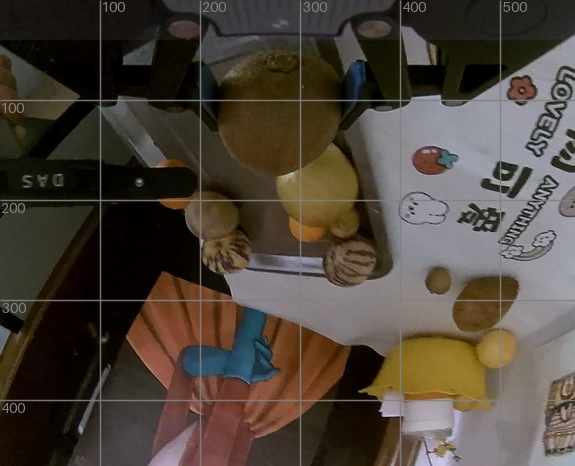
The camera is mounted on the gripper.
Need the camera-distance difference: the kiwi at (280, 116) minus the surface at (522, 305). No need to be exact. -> -0.19 m.
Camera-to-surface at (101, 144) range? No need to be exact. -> 0.74 m.
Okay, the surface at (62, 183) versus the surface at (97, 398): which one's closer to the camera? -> The surface at (62, 183).
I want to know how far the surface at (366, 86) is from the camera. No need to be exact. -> 0.10 m.
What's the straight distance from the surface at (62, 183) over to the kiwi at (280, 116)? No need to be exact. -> 0.11 m.
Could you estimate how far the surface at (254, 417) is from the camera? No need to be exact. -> 0.72 m.
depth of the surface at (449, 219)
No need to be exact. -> 0.24 m.
